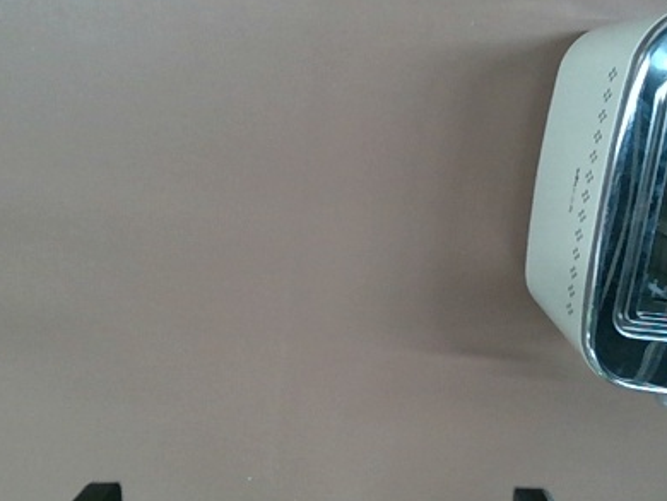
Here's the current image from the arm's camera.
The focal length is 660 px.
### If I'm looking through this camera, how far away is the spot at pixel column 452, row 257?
Approximately 0.594 m.

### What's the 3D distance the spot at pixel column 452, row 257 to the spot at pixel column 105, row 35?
My estimate is 0.351 m.

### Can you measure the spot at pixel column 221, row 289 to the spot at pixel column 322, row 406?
Around 0.147 m.

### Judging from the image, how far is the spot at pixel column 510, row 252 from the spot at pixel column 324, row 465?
Approximately 0.275 m.

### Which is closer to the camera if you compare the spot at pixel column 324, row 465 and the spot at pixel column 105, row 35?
The nearer one is the spot at pixel column 105, row 35.

